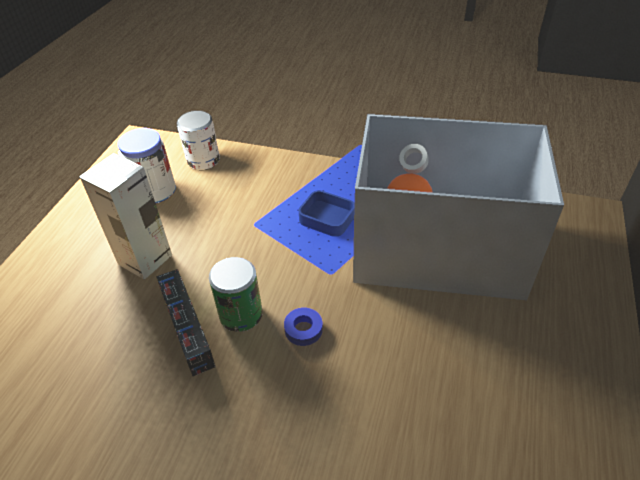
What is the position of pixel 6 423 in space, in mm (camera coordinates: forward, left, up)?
(811, 463, -271)

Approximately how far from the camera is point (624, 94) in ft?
8.635

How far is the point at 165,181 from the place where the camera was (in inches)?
44.04

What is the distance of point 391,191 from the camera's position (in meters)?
0.815

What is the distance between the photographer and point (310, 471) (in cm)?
74.9

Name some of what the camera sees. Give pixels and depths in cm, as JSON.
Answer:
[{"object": "tray", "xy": [326, 213], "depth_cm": 110.2}]

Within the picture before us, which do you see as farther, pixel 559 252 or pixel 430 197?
pixel 559 252

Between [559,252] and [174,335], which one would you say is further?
[559,252]

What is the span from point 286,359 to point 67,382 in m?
0.342

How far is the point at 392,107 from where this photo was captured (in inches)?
102.77

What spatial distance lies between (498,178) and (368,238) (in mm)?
295

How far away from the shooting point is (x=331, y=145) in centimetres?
241.4

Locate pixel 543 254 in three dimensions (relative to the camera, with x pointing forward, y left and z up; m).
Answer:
(0.858, -0.349, -0.023)

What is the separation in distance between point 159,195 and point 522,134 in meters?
0.707

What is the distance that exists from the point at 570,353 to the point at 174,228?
29.43 inches

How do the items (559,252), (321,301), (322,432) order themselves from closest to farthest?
(322,432) → (321,301) → (559,252)

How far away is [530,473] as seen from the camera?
0.739 m

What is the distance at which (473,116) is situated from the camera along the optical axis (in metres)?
2.539
